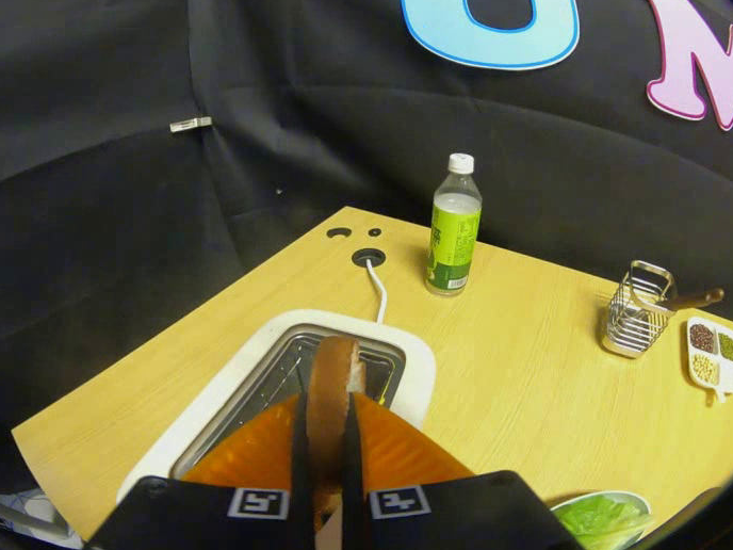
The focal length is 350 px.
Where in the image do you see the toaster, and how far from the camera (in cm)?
(421,359), 19.0 cm

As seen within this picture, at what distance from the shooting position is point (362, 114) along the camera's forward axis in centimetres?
59.5

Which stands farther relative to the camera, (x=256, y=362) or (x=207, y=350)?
(x=207, y=350)

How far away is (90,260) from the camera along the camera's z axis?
20.67 inches

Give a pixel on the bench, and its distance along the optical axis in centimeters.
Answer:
(544,390), 33.9 centimeters

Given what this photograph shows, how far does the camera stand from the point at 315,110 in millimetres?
631

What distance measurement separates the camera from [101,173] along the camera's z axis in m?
0.490

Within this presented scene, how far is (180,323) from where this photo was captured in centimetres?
45.2

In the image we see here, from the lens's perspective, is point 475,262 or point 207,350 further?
point 475,262

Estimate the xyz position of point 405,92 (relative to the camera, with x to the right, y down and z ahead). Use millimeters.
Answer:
(76, -362, 530)

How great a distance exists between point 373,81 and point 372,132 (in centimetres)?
11.5

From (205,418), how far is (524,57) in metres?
0.620

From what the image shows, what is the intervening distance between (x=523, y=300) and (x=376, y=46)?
1.774 ft

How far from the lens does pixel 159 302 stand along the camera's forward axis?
2.243 feet

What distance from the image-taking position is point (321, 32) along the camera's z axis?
1.668ft

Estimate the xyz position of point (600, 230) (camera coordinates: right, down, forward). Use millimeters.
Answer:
(408, -79, 503)

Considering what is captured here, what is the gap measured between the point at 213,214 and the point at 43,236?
395mm

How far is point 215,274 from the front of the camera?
2.584 ft

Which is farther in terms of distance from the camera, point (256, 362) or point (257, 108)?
point (257, 108)
